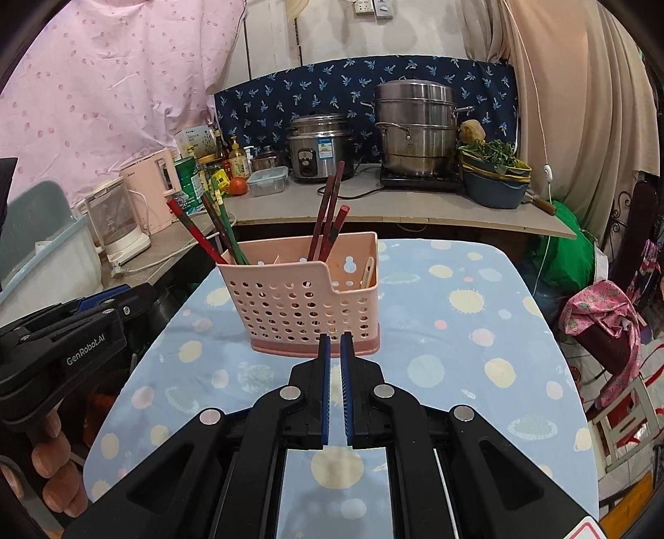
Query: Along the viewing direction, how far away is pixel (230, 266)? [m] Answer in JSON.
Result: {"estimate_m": 0.270}
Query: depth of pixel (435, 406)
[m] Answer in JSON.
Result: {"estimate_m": 0.247}
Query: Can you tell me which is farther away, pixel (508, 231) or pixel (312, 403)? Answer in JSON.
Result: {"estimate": "pixel (508, 231)"}
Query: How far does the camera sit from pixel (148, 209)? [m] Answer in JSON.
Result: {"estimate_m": 0.607}
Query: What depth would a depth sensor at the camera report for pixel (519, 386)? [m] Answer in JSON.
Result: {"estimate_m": 0.238}
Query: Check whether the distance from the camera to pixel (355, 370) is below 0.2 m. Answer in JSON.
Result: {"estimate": true}
